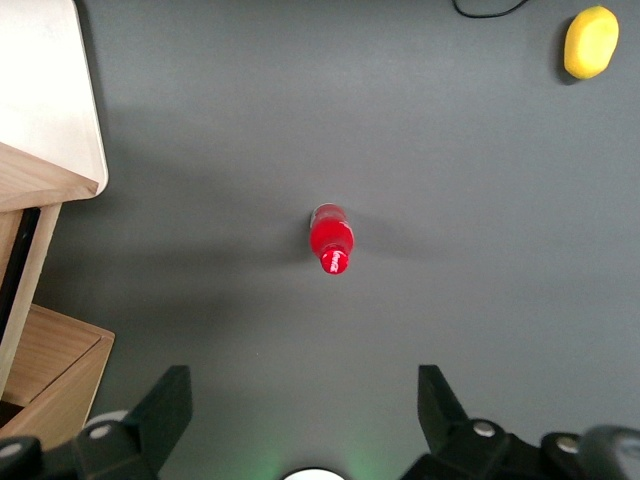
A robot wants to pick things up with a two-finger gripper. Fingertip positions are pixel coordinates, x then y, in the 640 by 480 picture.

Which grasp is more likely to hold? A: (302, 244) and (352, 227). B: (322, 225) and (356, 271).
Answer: B

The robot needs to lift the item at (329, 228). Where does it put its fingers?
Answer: [[307, 256], [356, 238]]

